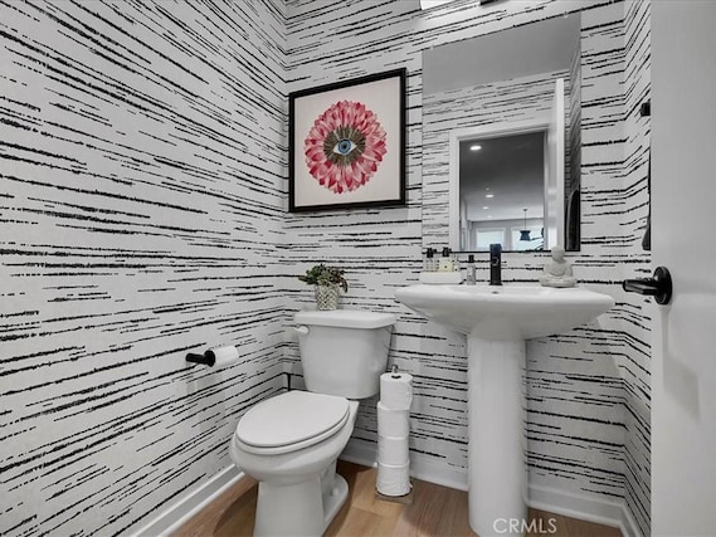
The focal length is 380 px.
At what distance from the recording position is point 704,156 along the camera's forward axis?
1.65 ft

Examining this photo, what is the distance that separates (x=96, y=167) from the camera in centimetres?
115

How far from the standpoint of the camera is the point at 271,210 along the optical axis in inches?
76.4

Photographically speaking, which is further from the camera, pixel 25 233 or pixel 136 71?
pixel 136 71

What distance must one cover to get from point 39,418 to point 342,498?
3.57 feet

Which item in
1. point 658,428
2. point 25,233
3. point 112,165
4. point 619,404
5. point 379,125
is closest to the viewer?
point 658,428

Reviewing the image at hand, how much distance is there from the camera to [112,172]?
120 centimetres

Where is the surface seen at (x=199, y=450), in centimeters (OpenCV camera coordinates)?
(-63, 73, 151)

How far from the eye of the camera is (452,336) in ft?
5.59

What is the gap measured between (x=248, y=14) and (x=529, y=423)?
7.25ft

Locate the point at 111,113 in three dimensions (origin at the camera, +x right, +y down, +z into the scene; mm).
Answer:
(-773, -484, 1187)

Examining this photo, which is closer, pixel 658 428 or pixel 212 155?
pixel 658 428

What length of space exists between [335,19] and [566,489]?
7.78 ft

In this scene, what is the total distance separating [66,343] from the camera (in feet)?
3.48

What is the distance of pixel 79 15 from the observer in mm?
1103

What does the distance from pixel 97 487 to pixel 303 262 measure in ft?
3.92

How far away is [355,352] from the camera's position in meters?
1.64

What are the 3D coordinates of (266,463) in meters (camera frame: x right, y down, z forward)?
(-0.28, 0.60, 1.17)

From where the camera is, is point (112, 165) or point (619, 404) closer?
point (112, 165)

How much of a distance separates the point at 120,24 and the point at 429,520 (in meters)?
2.05

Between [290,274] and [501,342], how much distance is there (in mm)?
1118

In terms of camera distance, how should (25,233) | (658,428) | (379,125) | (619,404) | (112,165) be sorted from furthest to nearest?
(379,125) → (619,404) → (112,165) → (25,233) → (658,428)

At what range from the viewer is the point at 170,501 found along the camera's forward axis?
138cm
